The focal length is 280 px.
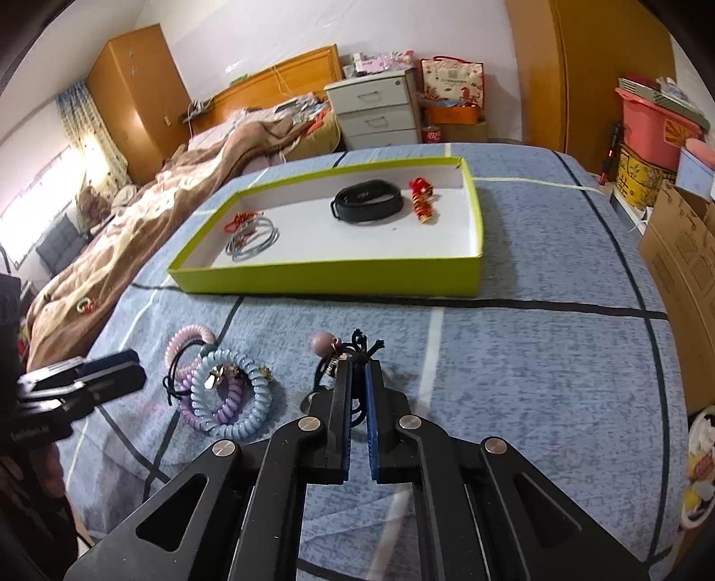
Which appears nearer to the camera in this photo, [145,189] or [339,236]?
[339,236]

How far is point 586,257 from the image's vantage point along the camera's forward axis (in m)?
0.150

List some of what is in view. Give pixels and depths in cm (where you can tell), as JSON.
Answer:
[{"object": "black band", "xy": [368, 207]}, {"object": "yellow-green tray", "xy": [331, 279], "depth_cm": 17.6}, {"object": "brown blanket", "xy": [148, 215]}, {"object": "pink bead", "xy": [326, 344], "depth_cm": 14.6}, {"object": "blue coil tie", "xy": [233, 400]}]

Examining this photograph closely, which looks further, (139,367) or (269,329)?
(269,329)

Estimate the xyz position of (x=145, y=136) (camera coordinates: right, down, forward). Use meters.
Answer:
(-1.690, -1.325, 1.424)

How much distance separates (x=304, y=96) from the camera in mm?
1301

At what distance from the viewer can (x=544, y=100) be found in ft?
2.250

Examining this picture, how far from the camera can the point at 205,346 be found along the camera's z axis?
0.544ft

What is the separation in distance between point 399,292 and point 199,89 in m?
2.637

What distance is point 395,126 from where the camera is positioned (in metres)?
1.132

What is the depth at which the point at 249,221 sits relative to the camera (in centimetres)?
29.1

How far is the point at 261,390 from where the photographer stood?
0.465 ft

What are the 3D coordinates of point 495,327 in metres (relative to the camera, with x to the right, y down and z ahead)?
(0.080, 0.016, 0.142)

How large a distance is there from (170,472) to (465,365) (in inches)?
7.75

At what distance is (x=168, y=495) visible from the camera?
0.042 meters

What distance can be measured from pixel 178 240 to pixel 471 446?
1.442 feet

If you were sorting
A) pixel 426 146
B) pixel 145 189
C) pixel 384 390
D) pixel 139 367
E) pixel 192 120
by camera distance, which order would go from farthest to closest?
pixel 192 120, pixel 145 189, pixel 426 146, pixel 139 367, pixel 384 390

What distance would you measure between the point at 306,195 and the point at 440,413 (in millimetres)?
268
